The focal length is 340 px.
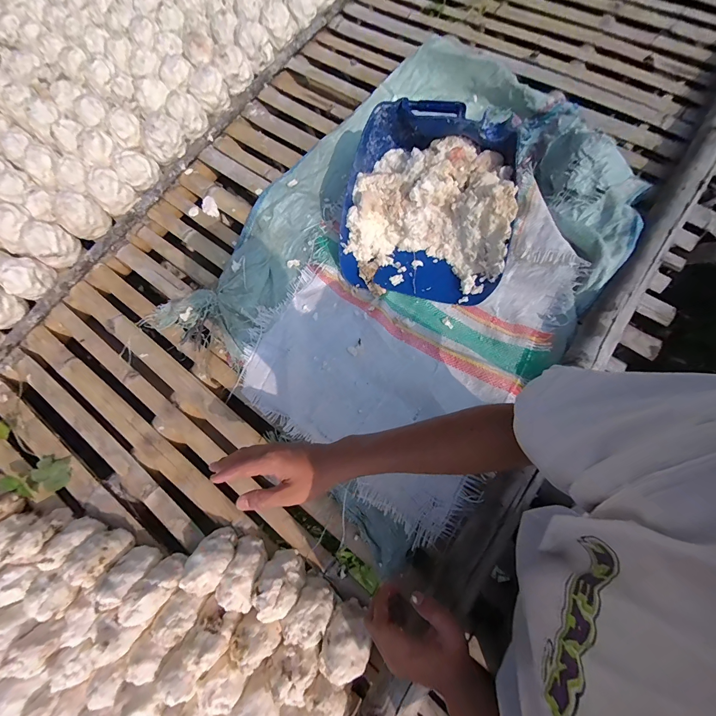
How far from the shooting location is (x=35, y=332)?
710 mm

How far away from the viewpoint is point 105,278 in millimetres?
741

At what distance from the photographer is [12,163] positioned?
779 millimetres

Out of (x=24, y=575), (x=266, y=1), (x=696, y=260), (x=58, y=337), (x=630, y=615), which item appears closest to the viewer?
(x=630, y=615)

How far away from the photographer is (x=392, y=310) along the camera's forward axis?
65.3 centimetres

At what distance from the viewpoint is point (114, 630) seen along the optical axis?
1.553ft

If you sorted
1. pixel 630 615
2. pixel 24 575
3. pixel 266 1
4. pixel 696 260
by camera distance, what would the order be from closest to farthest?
pixel 630 615, pixel 24 575, pixel 696 260, pixel 266 1

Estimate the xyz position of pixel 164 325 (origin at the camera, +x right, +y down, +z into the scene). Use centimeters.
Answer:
(-39.4, -6.6, 69.3)

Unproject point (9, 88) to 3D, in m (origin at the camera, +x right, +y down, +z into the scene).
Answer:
(-0.801, -0.618, 0.780)

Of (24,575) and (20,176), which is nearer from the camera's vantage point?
(24,575)

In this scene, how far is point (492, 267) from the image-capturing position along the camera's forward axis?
60.6 centimetres

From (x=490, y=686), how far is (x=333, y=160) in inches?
35.89

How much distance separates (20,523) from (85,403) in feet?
0.699

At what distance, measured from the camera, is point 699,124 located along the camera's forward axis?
2.224 ft

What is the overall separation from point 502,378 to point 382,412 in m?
0.211

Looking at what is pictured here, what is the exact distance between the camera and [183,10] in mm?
856

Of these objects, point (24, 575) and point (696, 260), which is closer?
point (24, 575)

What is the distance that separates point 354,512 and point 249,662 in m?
0.229

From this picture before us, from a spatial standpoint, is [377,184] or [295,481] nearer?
[295,481]

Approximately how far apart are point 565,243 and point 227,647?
82.6 centimetres

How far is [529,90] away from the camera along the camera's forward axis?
2.303ft

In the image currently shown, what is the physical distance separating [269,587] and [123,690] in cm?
23.1

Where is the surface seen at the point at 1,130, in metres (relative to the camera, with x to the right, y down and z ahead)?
(-0.816, -0.519, 0.777)
